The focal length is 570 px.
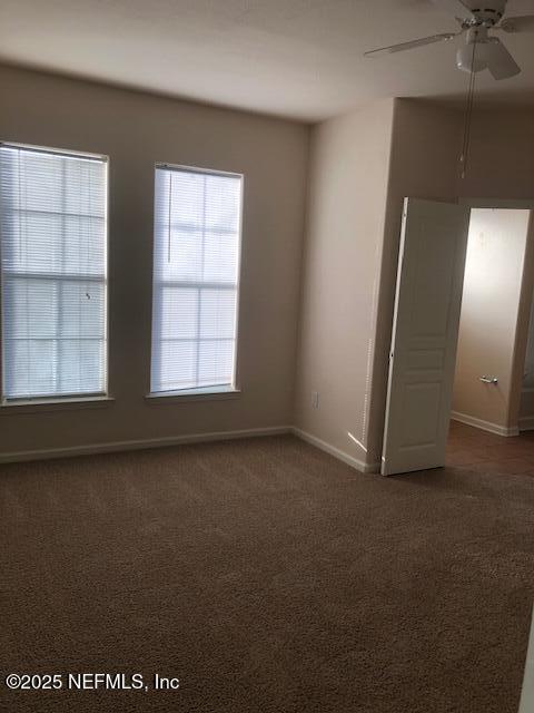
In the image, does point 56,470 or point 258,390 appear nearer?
point 56,470

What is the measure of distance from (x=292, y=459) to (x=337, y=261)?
5.47 feet

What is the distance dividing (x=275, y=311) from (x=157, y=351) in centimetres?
114

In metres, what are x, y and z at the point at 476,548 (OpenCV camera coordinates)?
(1.20, 1.10, 3.24)

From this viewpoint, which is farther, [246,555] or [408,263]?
[408,263]

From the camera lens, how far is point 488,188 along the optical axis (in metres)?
4.34

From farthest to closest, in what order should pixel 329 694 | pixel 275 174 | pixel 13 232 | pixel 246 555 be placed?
1. pixel 275 174
2. pixel 13 232
3. pixel 246 555
4. pixel 329 694

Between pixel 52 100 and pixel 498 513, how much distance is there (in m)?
4.14

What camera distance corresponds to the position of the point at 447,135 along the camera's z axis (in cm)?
425

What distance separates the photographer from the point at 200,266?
15.4 ft

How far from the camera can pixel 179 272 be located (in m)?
4.62

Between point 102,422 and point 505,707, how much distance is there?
10.9ft

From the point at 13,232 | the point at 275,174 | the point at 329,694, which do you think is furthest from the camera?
the point at 275,174

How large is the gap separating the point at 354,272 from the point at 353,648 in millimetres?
2877

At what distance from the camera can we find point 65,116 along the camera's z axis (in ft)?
13.2

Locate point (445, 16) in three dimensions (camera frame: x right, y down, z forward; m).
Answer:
(0.84, -1.60, 2.67)

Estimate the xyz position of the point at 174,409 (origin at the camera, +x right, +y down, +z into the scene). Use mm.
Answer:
(-779, 443, 4762)

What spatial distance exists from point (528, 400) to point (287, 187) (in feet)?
11.0

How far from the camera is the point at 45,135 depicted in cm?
397

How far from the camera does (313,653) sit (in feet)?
7.53

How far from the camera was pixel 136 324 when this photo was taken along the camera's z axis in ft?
14.7

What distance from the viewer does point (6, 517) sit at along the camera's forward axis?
131 inches

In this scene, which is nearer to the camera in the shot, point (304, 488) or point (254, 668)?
point (254, 668)
